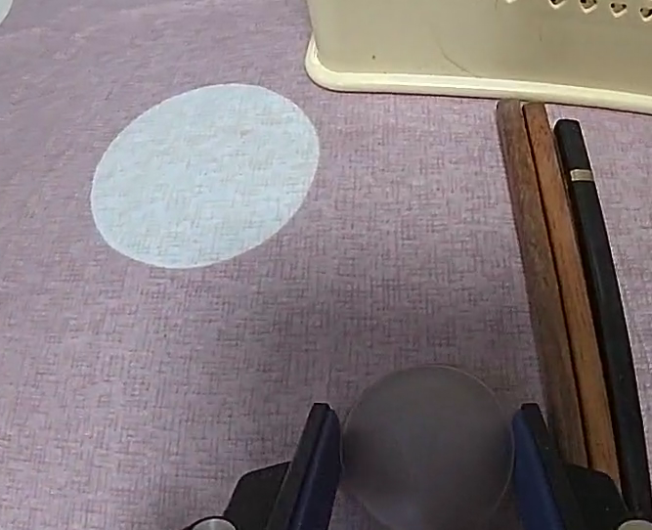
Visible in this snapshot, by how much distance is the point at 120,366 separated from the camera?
0.14 meters

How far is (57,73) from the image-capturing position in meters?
0.21

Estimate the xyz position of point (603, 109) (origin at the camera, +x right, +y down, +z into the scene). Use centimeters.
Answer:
(8.6, -5.0, 17.0)

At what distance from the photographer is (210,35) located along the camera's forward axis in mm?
206

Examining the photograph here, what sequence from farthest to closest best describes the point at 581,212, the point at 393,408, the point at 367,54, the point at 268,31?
1. the point at 268,31
2. the point at 367,54
3. the point at 581,212
4. the point at 393,408

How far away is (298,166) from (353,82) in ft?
0.11

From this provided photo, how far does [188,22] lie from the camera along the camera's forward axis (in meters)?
0.21

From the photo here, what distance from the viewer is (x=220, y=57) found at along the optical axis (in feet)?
0.65

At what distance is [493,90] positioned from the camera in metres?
0.17

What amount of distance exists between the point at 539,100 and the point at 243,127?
91 mm

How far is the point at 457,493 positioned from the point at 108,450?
8.1 centimetres

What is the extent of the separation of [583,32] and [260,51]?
106 mm

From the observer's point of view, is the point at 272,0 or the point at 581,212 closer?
the point at 581,212

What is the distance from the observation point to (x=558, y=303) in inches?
5.27

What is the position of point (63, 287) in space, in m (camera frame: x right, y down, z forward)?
(-0.074, 0.006, 0.158)

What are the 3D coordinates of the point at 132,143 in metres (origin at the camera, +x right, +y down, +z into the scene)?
(-0.062, -0.038, 0.182)

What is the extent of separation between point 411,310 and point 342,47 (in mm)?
83

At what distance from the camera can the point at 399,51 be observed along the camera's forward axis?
0.17m

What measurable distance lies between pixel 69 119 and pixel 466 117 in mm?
133

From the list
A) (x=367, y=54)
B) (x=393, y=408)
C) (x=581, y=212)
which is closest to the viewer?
(x=393, y=408)

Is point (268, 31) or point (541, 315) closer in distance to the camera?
point (541, 315)

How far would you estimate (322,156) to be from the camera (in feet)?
0.56

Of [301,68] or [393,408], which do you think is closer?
[393,408]
